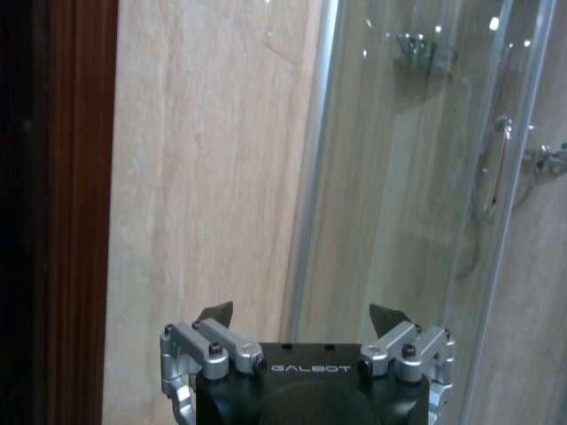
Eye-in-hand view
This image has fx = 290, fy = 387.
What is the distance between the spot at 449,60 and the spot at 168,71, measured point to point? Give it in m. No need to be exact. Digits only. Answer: 0.58
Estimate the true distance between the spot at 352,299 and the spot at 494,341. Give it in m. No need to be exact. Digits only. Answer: 0.97
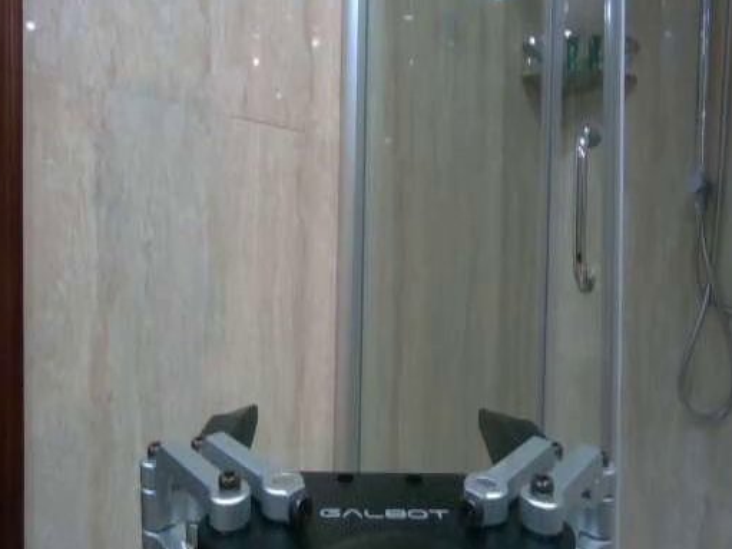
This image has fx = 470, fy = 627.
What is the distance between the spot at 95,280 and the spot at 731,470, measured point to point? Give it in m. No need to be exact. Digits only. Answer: 1.44
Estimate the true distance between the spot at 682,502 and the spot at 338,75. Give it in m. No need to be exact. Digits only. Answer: 1.22
